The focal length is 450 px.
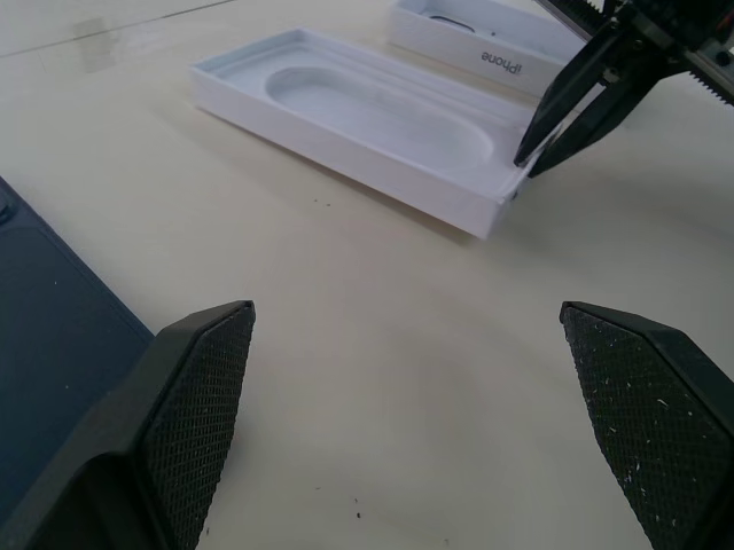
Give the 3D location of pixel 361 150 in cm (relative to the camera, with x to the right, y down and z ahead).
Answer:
(-0.2, -5.4, 19.5)

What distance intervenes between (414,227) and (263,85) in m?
0.119

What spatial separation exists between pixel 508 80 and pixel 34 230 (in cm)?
30.9

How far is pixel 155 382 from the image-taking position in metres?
0.064

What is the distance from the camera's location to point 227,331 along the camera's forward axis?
86 mm

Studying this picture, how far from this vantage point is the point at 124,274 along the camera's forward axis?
0.166 metres

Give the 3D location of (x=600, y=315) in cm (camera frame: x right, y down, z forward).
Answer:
(4.5, 0.8, 8.8)

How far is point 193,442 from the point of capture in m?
0.068

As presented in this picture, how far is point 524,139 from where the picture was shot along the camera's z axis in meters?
0.204

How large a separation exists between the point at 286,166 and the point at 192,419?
0.569 feet

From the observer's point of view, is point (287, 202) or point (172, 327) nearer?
point (172, 327)

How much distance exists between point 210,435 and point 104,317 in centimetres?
9.4

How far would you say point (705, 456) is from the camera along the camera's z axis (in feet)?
0.196

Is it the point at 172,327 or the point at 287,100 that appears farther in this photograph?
the point at 287,100

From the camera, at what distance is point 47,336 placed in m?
0.139

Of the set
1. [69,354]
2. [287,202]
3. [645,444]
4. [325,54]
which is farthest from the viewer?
[325,54]

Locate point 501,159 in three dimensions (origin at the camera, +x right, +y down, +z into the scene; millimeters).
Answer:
(66, -58, 223)

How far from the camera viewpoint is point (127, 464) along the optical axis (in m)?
0.054

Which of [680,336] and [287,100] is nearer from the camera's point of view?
[680,336]

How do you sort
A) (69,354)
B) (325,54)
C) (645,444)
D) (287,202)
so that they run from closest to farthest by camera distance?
(645,444) < (69,354) < (287,202) < (325,54)

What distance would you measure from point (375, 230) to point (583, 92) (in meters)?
0.109

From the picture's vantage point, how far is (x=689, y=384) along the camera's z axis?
0.209 ft
